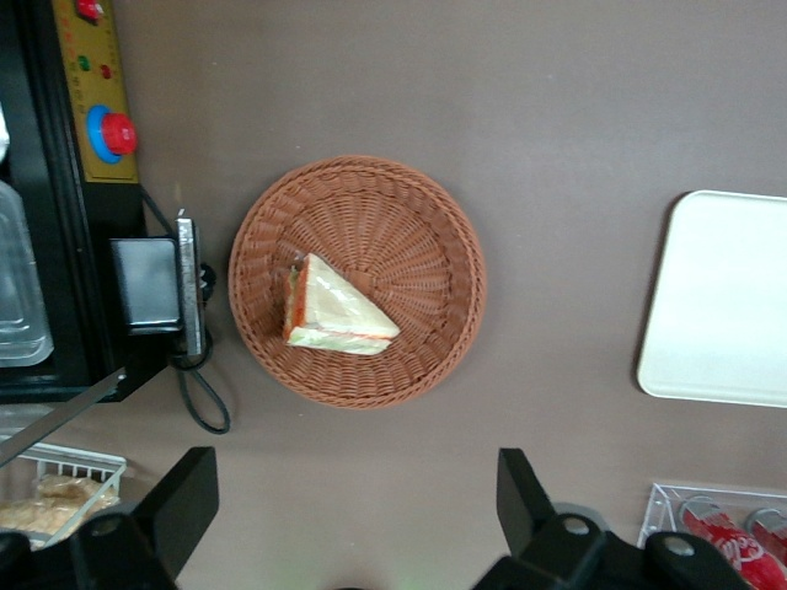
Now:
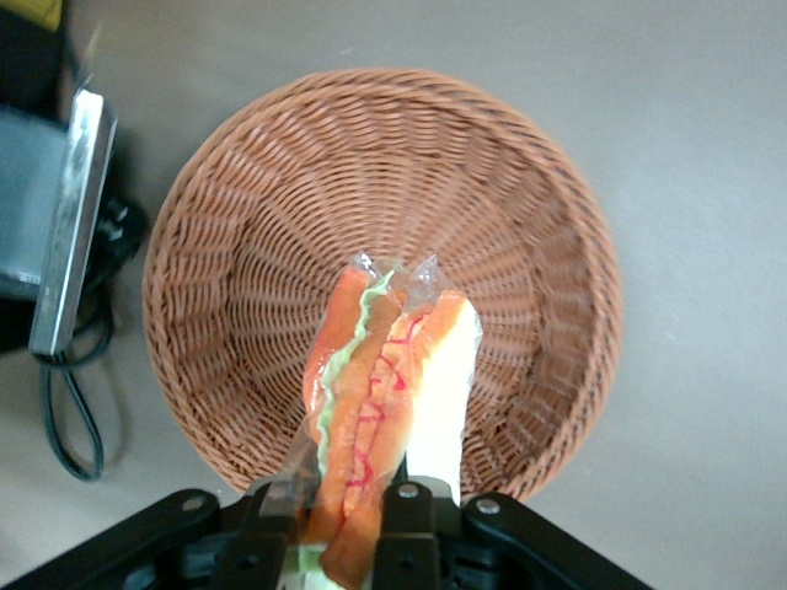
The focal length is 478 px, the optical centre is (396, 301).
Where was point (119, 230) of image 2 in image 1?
[205, 281]
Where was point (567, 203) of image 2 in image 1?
[434, 199]
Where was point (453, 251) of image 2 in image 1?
[388, 238]
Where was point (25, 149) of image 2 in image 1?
[150, 254]
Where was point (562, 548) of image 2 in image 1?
on the gripper
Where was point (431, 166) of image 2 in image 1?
[363, 196]
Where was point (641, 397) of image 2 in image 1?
[515, 284]
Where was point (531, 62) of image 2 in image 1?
[398, 124]
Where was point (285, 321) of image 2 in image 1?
hidden
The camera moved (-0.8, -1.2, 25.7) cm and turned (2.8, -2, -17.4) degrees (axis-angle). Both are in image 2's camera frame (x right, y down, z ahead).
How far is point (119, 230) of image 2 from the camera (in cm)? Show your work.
Match in image 1: (205, 281)
Lens distortion: small
Without the rotation = (205, 281) rotated by (-2.8, 2, 17.4) degrees = (235, 251)
Parallax in x = 235 - 119 = 116 px
Pixels from centre = 235 - 396 = -161 px
Depth = (focal length × move right - pixels from centre × move ahead) / parallax = (478 × (-0.8) - (-161) × 25.7) / 116 = (-382.4 - (-4137.7)) / 116 = 3755.3 / 116 = 32.4 cm
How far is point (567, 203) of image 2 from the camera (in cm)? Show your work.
Match in image 1: (434, 199)
Lens distortion: small
Without the rotation = (434, 199) rotated by (-2.8, 2, 17.4) degrees = (475, 241)
Parallax in x = 475 - 567 = -92 px
Pixels from centre = 475 - 396 = 79 px
Depth = (focal length × move right - pixels from centre × move ahead) / parallax = (478 × (-0.8) - 79 × 25.7) / (-92) = (-382.4 - 2030.3) / (-92) = -2412.7 / (-92) = 26.2 cm
